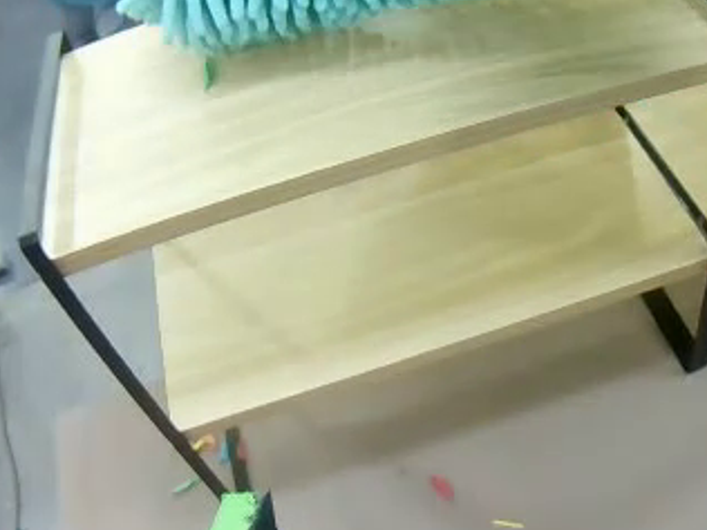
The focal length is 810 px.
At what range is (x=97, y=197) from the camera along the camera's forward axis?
0.442 m

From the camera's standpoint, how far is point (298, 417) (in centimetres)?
71.8

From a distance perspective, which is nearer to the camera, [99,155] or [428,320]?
[99,155]

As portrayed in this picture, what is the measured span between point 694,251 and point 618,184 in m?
0.085

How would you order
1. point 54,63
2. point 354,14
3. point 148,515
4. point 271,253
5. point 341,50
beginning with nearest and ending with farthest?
point 354,14, point 341,50, point 54,63, point 271,253, point 148,515

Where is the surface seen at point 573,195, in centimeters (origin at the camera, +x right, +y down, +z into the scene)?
(16.6, -5.4, 60.1)

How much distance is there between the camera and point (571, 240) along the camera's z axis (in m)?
0.575

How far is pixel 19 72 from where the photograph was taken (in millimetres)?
2841

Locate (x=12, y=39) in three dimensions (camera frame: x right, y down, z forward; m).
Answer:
(-1.408, -0.905, 3.037)

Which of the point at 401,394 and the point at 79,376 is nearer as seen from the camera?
the point at 401,394

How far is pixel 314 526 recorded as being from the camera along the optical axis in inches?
25.53

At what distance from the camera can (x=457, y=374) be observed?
70.9cm

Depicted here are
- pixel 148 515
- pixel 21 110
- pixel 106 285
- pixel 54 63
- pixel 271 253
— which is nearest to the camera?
pixel 54 63

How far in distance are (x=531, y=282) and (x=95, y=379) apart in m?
1.477

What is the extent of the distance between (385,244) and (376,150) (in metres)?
0.207

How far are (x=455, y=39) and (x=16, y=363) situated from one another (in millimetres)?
1793

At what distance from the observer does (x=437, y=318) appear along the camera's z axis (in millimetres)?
556

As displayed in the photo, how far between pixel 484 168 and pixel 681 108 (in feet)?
0.586

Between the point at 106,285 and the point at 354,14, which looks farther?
the point at 106,285

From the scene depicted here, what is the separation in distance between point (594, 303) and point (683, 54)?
0.196 metres

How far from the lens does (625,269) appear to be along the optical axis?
1.795 feet

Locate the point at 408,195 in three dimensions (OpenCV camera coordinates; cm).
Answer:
(4.2, -5.5, 63.7)

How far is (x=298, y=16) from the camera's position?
1.420 feet
